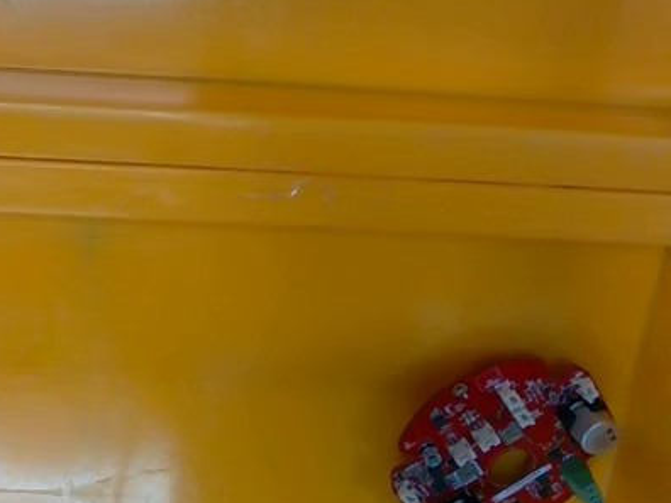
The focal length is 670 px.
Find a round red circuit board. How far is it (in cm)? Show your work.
Location: (505, 437)
Edge pixels: (404, 502), (598, 394)
Apparent size = √((598 − 404)² + (502 − 394)²) = 222 px
True size ≈ 8.7 cm
Depth = focal length × true size / apparent size = 670 × 8.7 / 222 = 26.3 cm
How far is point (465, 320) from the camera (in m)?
0.264
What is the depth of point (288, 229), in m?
0.252
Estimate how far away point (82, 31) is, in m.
0.229
